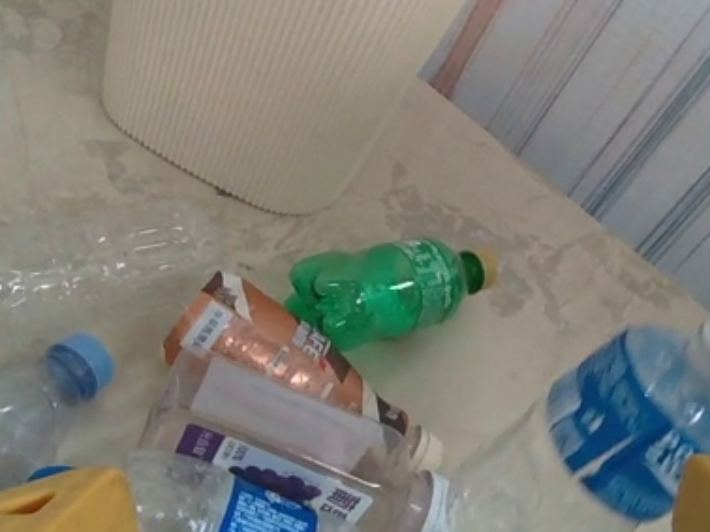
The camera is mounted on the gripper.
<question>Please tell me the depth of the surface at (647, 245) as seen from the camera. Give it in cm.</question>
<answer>77.0 centimeters.</answer>
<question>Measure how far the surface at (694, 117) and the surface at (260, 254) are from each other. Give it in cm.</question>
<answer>45.9 centimeters.</answer>
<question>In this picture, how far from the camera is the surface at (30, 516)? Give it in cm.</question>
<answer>8.0 centimeters.</answer>
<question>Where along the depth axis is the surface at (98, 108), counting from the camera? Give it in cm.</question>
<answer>54.5 centimeters.</answer>
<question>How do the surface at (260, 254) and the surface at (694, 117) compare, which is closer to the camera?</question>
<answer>The surface at (260, 254).</answer>
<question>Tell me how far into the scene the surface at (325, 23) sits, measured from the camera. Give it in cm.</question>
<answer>42.9 centimeters.</answer>
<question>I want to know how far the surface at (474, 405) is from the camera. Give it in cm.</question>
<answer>48.9 centimeters.</answer>
